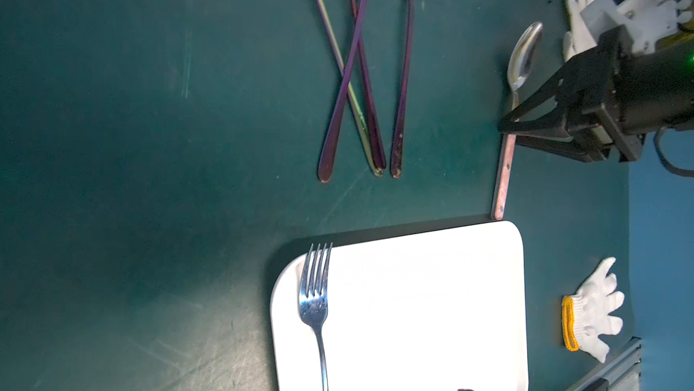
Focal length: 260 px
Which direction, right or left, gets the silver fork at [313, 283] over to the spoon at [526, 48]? right
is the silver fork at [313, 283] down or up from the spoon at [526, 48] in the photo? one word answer down
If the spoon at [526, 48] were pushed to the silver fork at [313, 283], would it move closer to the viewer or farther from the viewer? closer
